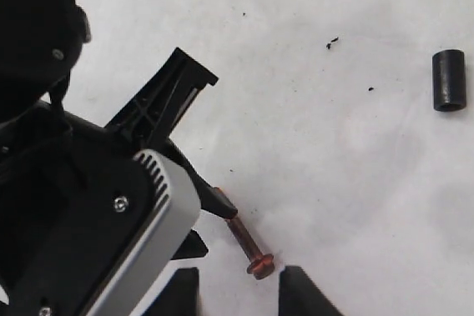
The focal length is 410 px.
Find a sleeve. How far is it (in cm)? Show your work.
Pixel: (448, 80)
Edge pixels: (449, 49), (449, 111)
Span in pixels = 111 - 49 = 62 px
Real span ≈ 3.5 cm
Depth = focal length * real span / span in pixels = 410 * 3.5 / 62 = 23.1 cm
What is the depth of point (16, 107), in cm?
12.7
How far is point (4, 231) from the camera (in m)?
0.152
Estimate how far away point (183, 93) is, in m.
0.159
